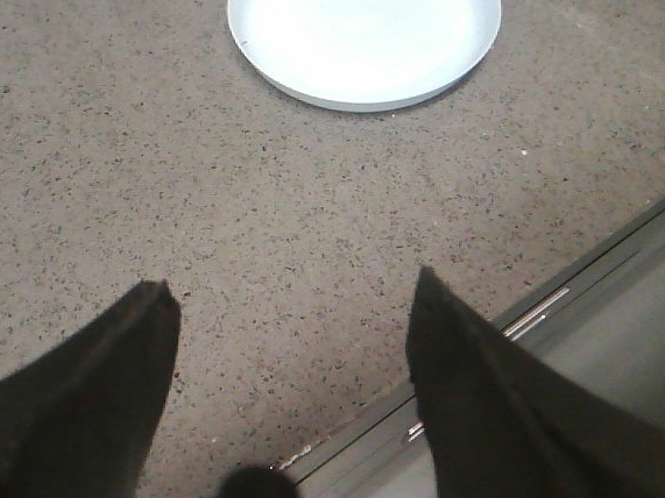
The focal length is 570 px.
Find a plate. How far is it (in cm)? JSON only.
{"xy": [358, 26], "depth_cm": 39.9}
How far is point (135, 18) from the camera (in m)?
0.42
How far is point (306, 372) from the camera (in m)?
0.28
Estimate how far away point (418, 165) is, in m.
0.34
